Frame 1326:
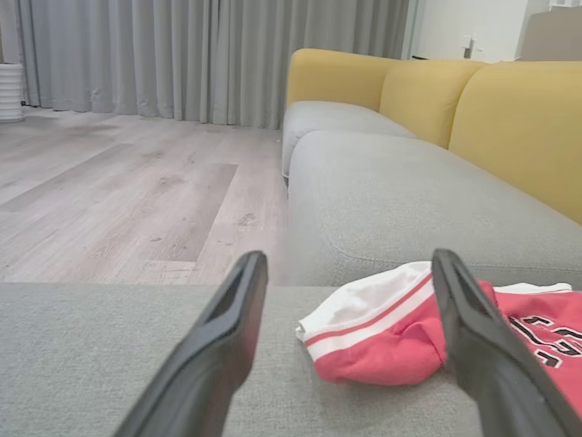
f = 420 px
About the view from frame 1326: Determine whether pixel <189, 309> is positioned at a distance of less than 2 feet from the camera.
yes
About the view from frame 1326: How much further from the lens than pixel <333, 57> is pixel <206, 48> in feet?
2.5 feet
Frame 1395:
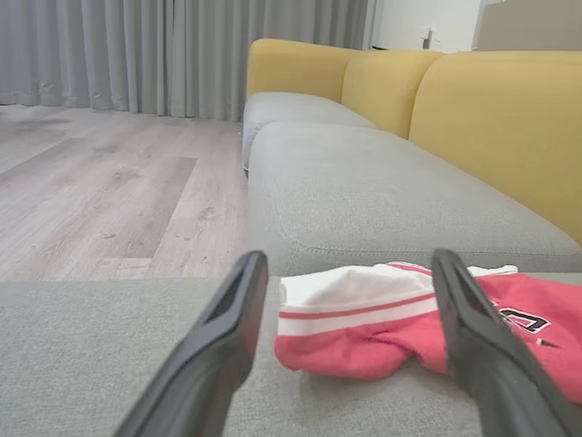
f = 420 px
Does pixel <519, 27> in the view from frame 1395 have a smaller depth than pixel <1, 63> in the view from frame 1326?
yes
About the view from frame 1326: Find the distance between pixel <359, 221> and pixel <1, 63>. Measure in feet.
9.9 feet
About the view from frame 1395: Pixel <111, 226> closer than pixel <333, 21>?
yes
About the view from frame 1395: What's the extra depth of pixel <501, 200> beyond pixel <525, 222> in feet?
0.4 feet
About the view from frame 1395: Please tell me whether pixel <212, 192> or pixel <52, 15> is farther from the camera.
pixel <52, 15>
